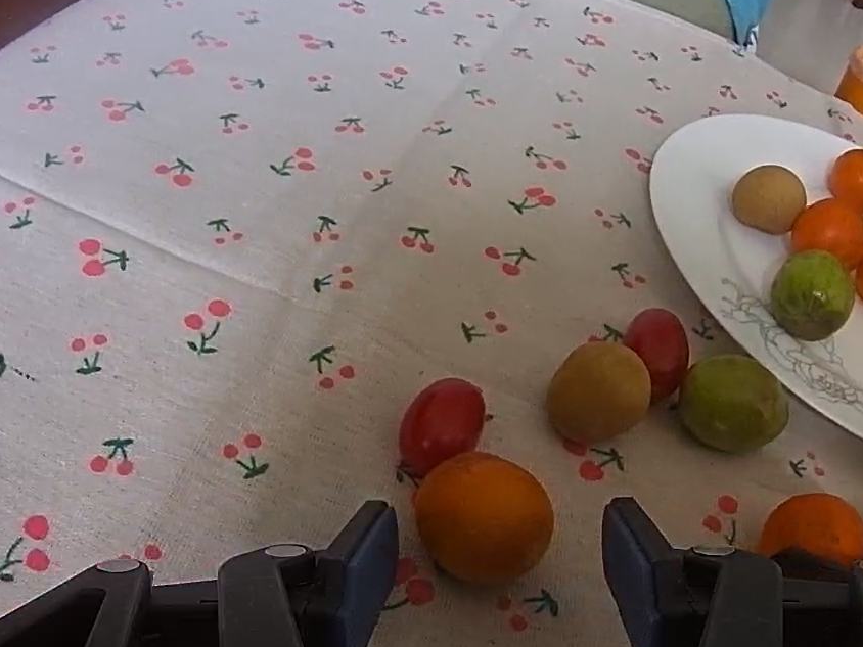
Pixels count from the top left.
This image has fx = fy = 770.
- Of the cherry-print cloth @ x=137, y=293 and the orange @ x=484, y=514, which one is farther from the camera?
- I'd go with the cherry-print cloth.
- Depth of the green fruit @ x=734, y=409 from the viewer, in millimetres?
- Maybe 203 millimetres.
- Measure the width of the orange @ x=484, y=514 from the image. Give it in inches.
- Roughly 1.1 inches.
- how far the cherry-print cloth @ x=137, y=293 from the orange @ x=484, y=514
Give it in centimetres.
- Around 11.6 centimetres, point to point.
